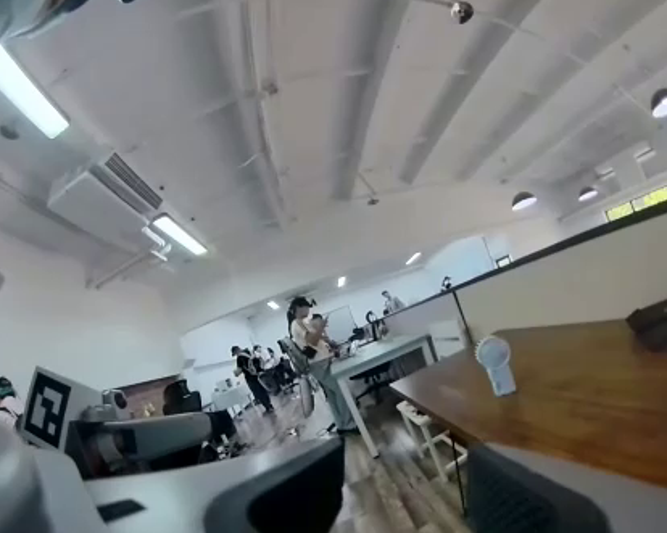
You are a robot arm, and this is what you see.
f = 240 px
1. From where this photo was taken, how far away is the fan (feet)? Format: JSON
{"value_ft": 1.3}
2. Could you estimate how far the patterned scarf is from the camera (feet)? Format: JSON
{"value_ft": null}
